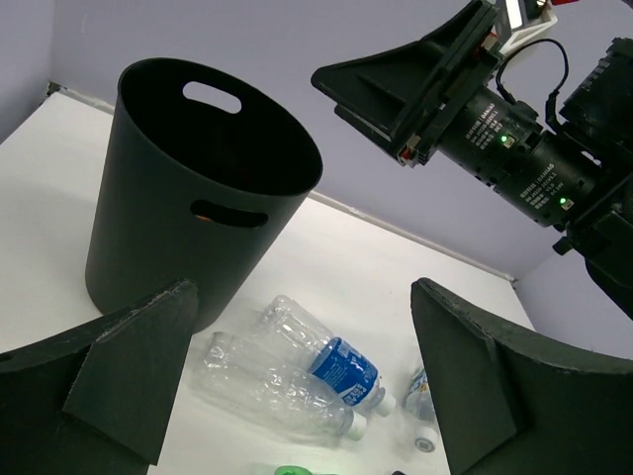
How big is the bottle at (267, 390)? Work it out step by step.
Physical size ≈ 20.5 cm
Edges: (202, 359), (361, 436)
Apparent size = √((361 - 202)² + (436 - 359)²) = 177 px
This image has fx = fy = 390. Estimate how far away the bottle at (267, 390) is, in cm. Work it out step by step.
Distance from the camera = focal length × physical size / apparent size = 390 × 20.5 / 177 = 45.2 cm
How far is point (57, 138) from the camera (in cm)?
56.7
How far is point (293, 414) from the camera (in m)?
0.441
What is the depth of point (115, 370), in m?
0.090
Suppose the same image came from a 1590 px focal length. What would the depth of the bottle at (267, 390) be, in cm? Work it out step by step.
Distance from the camera = focal length × physical size / apparent size = 1590 × 20.5 / 177 = 184.2 cm
